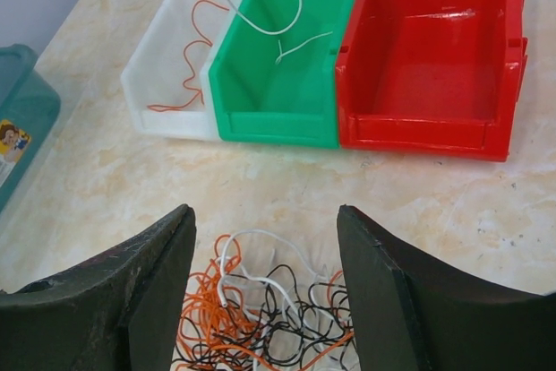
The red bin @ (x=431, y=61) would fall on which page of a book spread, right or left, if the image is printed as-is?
right
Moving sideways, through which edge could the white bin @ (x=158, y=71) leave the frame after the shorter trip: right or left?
left
